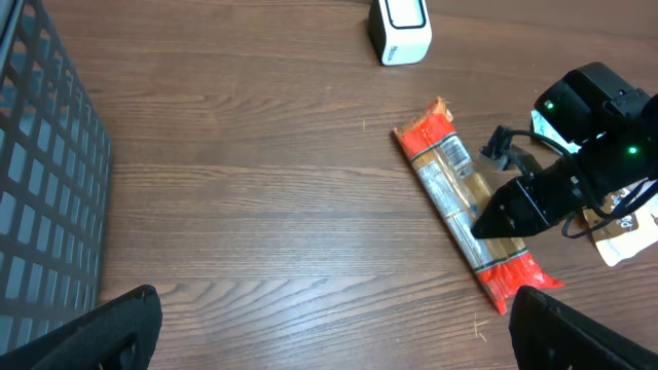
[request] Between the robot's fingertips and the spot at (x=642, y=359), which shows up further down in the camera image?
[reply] The spot at (x=642, y=359)
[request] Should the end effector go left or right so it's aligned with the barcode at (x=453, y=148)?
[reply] Right
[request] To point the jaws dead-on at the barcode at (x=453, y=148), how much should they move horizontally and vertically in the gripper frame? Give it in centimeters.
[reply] Right by 18.2 centimeters and down by 9.5 centimeters
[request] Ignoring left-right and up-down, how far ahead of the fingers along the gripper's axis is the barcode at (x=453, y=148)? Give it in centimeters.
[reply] 39.5 centimeters
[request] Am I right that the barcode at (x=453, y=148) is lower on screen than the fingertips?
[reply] No
